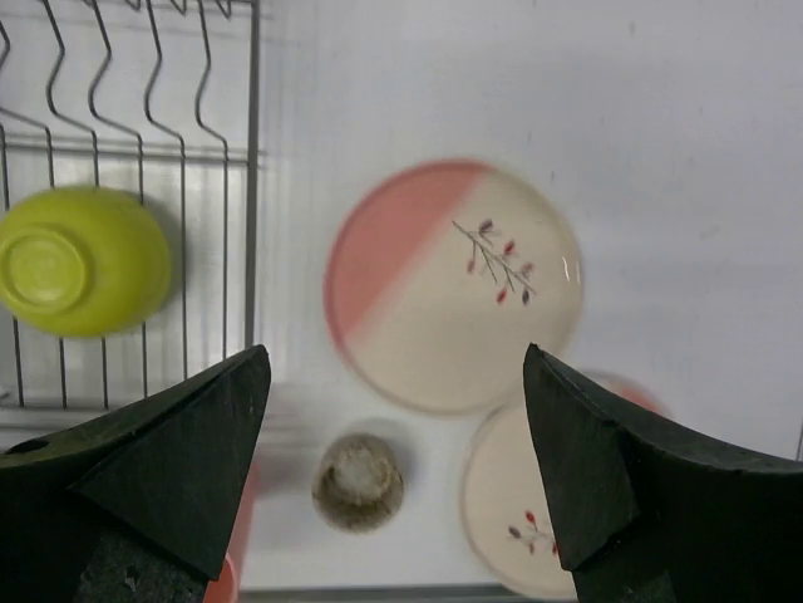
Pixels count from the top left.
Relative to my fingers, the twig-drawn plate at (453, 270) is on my right.
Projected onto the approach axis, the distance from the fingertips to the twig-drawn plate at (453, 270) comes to 7.7 in.
